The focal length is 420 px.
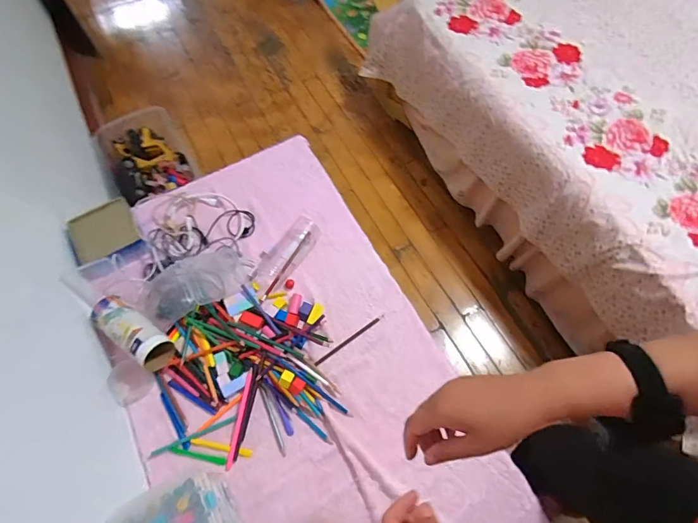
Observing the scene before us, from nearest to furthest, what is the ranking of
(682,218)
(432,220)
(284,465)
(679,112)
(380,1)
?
1. (284,465)
2. (682,218)
3. (679,112)
4. (432,220)
5. (380,1)

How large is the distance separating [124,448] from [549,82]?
1.32 m

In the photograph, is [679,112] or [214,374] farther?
[679,112]

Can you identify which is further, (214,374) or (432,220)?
(432,220)

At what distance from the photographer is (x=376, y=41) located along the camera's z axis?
4.791ft

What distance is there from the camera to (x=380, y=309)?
32.71 inches

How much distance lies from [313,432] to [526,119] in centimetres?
92.0

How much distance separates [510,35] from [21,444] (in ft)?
4.89

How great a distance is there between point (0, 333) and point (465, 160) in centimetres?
117.7

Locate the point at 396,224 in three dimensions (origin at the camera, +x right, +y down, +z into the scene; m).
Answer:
(0.166, -0.128, 1.462)

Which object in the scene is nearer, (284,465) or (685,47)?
(284,465)

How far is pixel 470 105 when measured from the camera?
46.05 inches

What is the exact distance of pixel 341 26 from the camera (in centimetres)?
191.7

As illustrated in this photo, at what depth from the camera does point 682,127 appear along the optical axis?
1096 mm

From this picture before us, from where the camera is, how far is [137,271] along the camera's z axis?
2.825 feet

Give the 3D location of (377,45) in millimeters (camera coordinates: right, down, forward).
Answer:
(100, -749, 1461)

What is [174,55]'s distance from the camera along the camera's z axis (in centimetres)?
171.3

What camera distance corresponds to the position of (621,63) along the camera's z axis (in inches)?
47.29

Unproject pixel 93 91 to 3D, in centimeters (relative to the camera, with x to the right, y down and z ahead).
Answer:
(-105.4, -70.1, 174.0)

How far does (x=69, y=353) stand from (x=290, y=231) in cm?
45.8

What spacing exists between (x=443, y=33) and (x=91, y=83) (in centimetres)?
142.1

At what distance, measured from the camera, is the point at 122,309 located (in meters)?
0.77

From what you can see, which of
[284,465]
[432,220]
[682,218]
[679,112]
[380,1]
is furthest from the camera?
[380,1]
